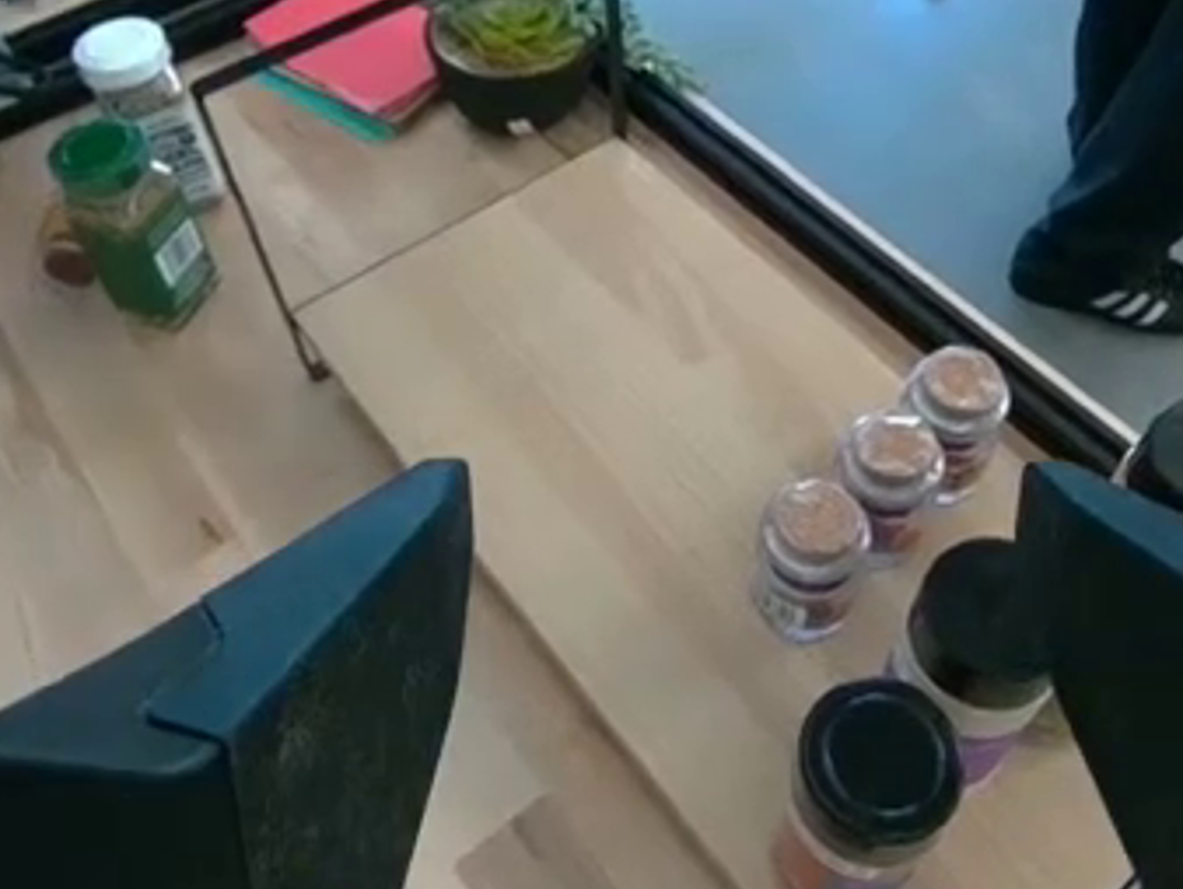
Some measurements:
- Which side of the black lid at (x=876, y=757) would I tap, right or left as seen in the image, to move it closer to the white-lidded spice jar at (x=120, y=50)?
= right
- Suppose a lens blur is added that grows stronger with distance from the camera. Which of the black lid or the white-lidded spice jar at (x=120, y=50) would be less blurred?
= the black lid
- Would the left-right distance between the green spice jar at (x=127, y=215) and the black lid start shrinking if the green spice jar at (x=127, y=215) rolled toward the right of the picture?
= yes
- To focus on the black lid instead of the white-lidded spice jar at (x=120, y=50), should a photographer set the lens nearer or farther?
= nearer
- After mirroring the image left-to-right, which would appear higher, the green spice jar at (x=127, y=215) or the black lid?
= the green spice jar
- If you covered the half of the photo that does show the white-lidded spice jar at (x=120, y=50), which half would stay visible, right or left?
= right
